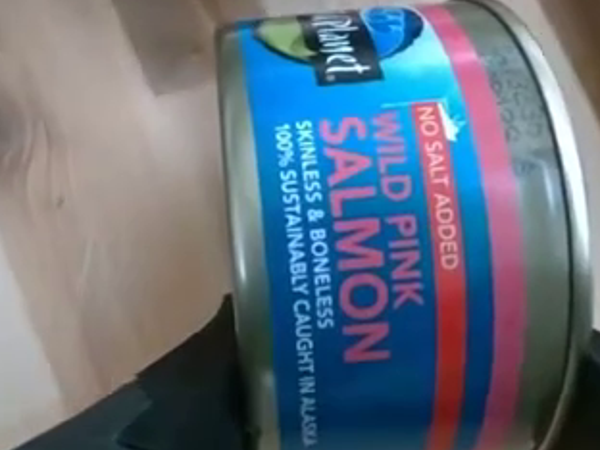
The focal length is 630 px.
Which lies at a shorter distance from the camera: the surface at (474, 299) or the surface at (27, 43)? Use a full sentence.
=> When the surface at (474, 299) and the surface at (27, 43) are compared by distance to the camera, the closer is the surface at (474, 299).
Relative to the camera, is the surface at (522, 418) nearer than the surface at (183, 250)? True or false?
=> True
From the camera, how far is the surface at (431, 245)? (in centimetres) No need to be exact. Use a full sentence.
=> The distance from the camera to the surface at (431, 245) is 8 cm.
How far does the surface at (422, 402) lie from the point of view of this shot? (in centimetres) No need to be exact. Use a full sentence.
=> The surface at (422, 402) has a depth from the camera of 8 cm.
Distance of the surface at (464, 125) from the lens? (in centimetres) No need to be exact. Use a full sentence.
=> In camera coordinates, the surface at (464, 125) has a depth of 8 cm.
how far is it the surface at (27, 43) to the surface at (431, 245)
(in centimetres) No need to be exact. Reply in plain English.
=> Straight-line distance, the surface at (27, 43) to the surface at (431, 245): 12 cm.
